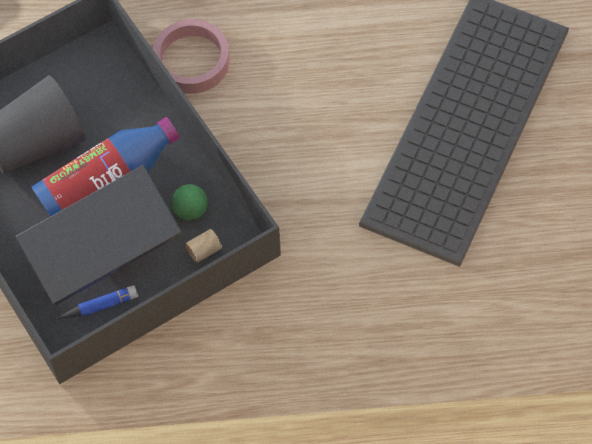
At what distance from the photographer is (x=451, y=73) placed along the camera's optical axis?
2.122 m

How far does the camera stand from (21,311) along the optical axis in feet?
6.320

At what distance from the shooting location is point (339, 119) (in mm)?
2116

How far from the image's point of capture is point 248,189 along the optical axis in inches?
78.34

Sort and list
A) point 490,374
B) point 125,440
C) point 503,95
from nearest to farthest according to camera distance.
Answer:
1. point 125,440
2. point 490,374
3. point 503,95

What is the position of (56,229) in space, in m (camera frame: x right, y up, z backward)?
(-0.270, -0.008, -1.936)

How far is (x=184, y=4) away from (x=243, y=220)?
32.2cm

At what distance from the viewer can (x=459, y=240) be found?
6.625ft

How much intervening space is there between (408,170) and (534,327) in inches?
9.64

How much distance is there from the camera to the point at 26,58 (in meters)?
2.142

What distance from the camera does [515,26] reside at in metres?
2.151

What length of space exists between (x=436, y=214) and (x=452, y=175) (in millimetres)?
55

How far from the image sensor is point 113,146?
6.497 feet

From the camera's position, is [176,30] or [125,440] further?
[176,30]

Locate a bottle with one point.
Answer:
(104, 165)

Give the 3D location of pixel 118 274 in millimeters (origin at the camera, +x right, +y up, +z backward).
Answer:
(-209, -62, -2024)

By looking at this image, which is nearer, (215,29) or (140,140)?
(140,140)

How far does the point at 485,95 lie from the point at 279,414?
478 millimetres
